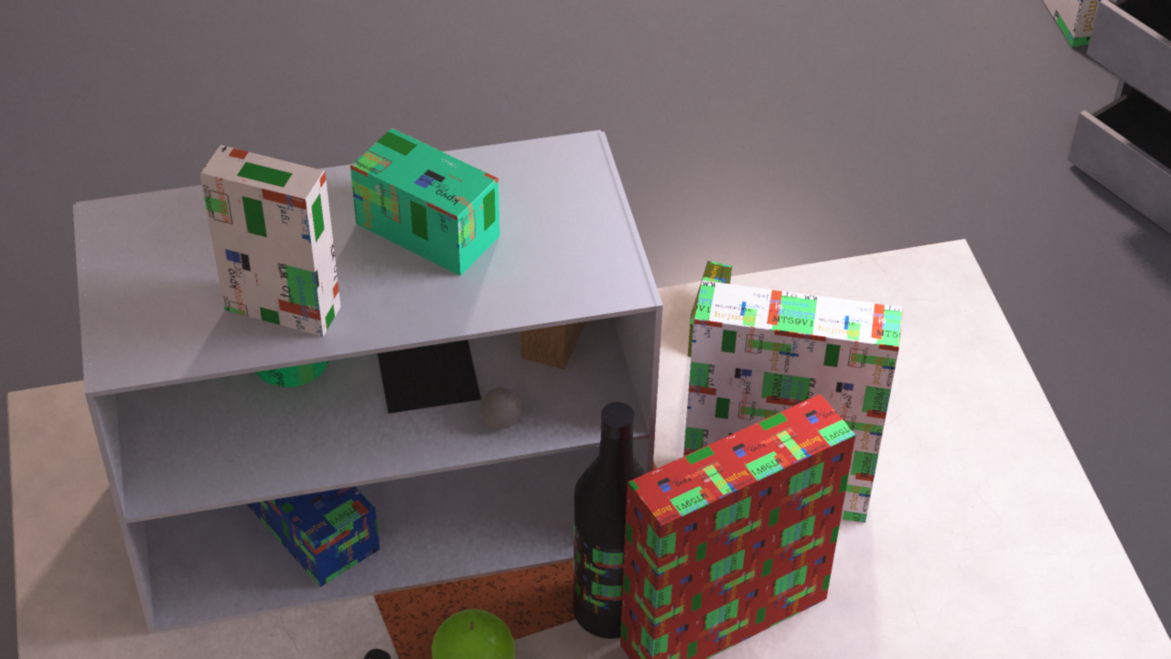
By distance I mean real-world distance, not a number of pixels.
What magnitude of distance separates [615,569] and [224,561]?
0.420 m

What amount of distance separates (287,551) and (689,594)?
44.2 cm

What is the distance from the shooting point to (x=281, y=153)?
3.372 metres

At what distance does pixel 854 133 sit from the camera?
342.5 centimetres

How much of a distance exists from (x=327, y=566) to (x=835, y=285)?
69.9 centimetres

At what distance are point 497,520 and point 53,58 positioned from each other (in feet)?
6.066

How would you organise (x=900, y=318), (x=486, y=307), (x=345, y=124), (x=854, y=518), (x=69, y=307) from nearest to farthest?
(x=486, y=307), (x=900, y=318), (x=854, y=518), (x=69, y=307), (x=345, y=124)

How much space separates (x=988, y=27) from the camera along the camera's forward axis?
3.628 metres

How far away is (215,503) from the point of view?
1835mm

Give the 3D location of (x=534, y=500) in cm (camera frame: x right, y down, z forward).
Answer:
(-5.3, 17.9, 206.9)

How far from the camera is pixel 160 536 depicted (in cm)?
203.1

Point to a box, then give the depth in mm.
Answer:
(791, 365), 1904 mm

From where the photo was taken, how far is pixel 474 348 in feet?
6.467

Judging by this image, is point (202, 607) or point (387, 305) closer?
point (387, 305)

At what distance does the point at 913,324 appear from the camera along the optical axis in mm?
2255

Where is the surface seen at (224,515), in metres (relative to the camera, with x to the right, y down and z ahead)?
(-0.376, 0.194, 2.051)

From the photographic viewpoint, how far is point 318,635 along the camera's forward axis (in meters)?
1.960
